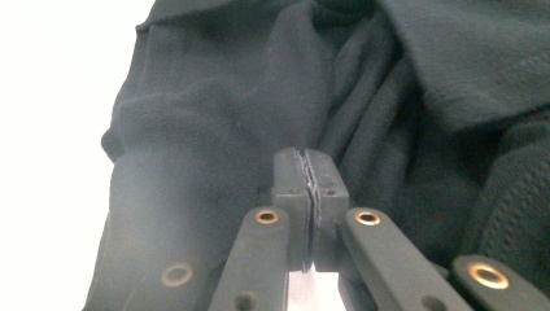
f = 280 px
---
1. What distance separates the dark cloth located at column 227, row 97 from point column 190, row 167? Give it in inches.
From the dark cloth located at column 227, row 97 to point column 190, row 167 it is 1.7 inches.
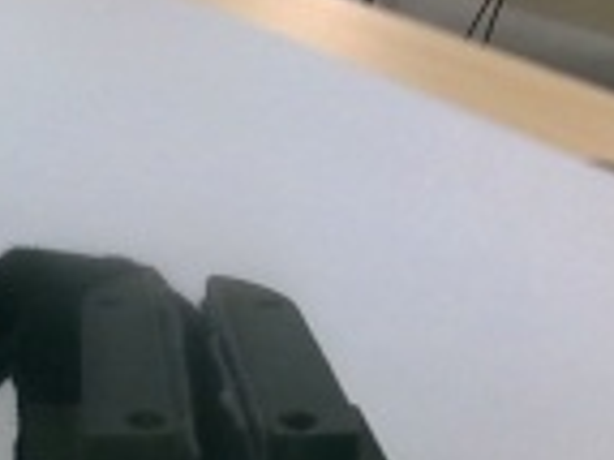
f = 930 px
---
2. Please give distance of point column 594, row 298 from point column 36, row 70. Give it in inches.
Straight-line distance, point column 594, row 298 to point column 36, row 70: 9.2 inches.
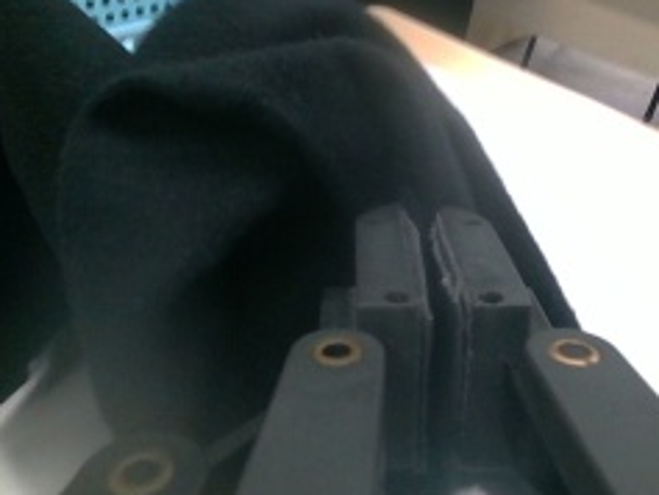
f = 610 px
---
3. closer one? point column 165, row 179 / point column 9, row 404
Looking at point column 165, row 179 and point column 9, row 404, the camera sits closer to point column 165, row 179.
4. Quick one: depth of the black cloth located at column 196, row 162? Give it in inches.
Along the camera's viewing axis, the black cloth located at column 196, row 162 is 4.8 inches out.
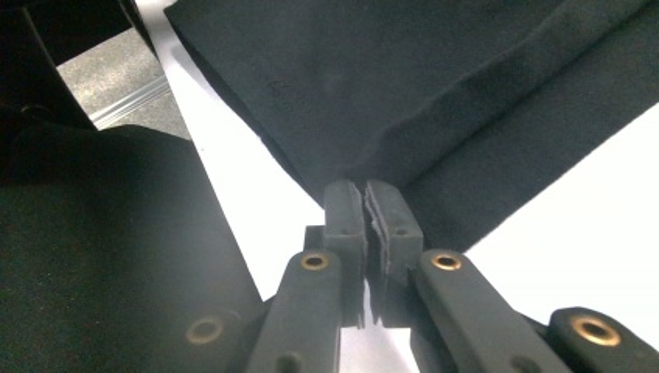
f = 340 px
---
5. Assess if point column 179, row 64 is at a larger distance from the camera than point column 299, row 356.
yes
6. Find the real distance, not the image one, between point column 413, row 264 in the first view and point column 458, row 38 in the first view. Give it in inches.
A string stretched from point column 413, row 264 in the first view to point column 458, row 38 in the first view would measure 4.0 inches.
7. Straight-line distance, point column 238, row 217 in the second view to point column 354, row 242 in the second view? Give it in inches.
Point column 238, row 217 in the second view and point column 354, row 242 in the second view are 1.6 inches apart.
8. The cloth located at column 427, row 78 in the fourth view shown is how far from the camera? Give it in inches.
The camera sees the cloth located at column 427, row 78 in the fourth view shown at a depth of 6.8 inches.
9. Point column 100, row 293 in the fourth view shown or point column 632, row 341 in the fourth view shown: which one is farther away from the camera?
Depth comparison of point column 100, row 293 in the fourth view shown and point column 632, row 341 in the fourth view shown: the farther is point column 100, row 293 in the fourth view shown.
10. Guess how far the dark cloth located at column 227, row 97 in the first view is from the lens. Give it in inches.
Judging by eye, the dark cloth located at column 227, row 97 in the first view is 5.7 inches from the camera.
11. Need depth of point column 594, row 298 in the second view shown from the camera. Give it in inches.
Point column 594, row 298 in the second view shown appears at a camera distance of 13.0 inches.
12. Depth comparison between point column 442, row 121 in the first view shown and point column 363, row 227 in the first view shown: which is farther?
Comparing point column 363, row 227 in the first view shown and point column 442, row 121 in the first view shown, the more distant object is point column 442, row 121 in the first view shown.
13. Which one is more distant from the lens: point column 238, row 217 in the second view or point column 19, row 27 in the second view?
Of point column 238, row 217 in the second view and point column 19, row 27 in the second view, the one sitting further away is point column 19, row 27 in the second view.
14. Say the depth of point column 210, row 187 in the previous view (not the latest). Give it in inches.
The range from the camera to point column 210, row 187 in the previous view (not the latest) is 4.7 inches.
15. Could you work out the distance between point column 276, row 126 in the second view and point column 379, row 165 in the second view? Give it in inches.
distance from point column 276, row 126 in the second view to point column 379, row 165 in the second view is roughly 1.7 inches
